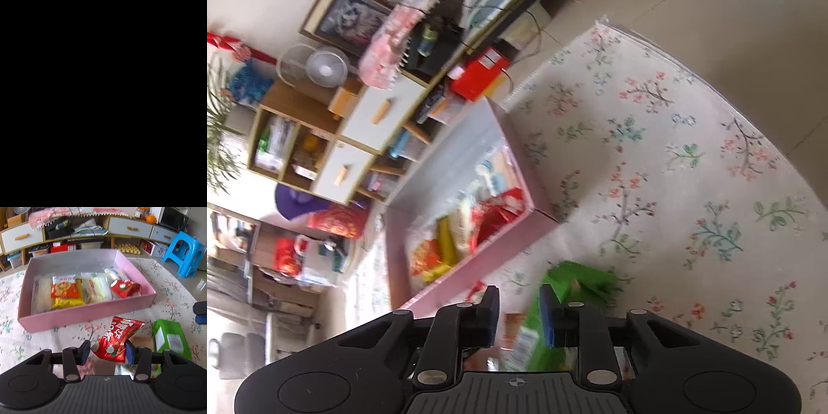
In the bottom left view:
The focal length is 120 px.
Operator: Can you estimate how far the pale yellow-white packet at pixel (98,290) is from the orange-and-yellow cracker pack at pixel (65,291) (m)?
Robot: Around 0.067 m
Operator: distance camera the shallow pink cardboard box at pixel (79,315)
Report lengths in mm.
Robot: Around 183 mm
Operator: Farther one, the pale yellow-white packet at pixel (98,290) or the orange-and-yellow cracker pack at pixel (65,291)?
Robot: The pale yellow-white packet
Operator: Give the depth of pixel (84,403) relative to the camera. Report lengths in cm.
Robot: Around 4.0 cm
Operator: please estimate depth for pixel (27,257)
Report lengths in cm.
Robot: Around 84.1 cm
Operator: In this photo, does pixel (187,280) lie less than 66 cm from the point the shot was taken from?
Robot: No
